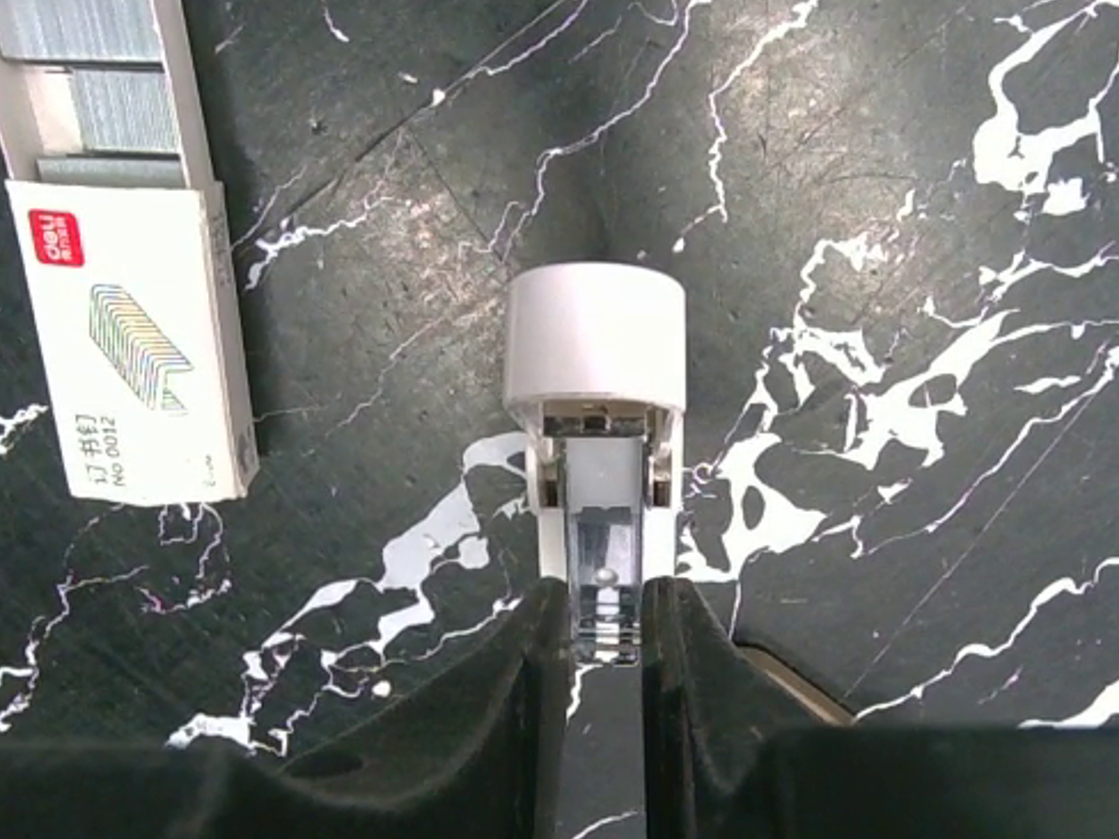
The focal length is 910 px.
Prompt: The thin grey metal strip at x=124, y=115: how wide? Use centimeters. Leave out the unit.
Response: 1.5

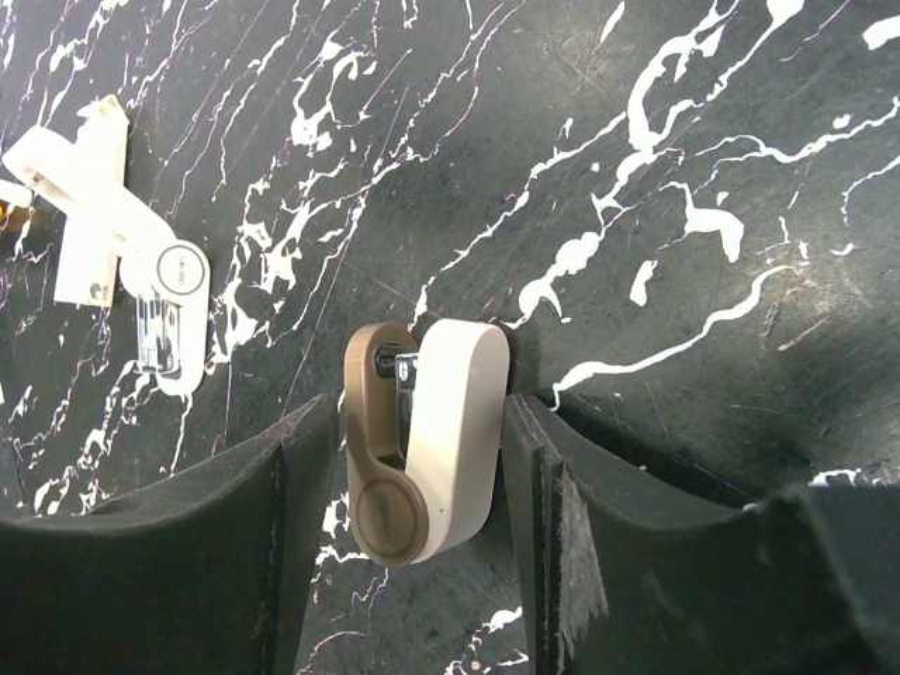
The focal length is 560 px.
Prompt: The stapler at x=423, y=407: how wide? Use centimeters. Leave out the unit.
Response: 4.1

